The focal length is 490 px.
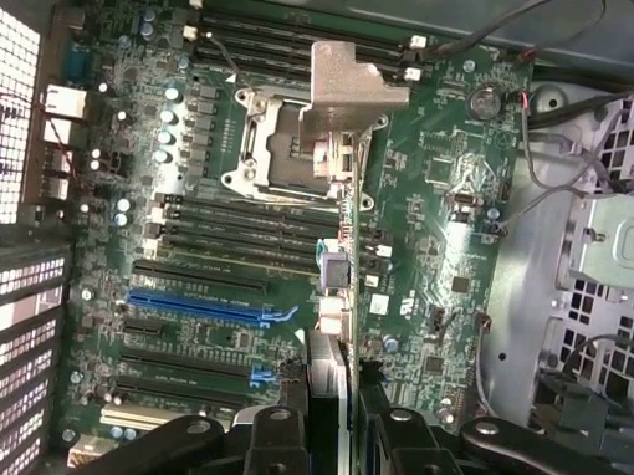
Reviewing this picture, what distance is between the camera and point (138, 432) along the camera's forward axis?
1.079ft

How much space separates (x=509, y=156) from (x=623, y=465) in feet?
0.644

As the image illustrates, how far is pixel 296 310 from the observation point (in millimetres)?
333

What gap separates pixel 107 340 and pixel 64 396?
0.166 feet

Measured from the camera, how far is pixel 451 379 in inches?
13.55

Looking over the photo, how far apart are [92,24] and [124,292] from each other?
0.576 feet

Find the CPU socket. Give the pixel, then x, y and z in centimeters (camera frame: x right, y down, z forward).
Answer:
(269,144), at (-3.2, -6.1, 32.4)

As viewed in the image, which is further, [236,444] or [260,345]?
[260,345]

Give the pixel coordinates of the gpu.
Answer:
(344, 88)

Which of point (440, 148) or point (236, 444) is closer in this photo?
point (236, 444)

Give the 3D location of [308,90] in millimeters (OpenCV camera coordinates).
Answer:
(-6, -98, 325)

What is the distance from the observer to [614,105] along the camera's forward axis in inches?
13.54

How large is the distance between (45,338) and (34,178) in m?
0.101

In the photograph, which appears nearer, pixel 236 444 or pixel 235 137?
pixel 236 444

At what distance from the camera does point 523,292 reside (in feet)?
1.176

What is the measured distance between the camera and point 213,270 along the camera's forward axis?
32.8 cm

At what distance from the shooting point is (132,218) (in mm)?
324

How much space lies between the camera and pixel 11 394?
0.893 ft

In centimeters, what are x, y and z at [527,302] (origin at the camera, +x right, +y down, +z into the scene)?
(15.3, 4.8, 35.9)
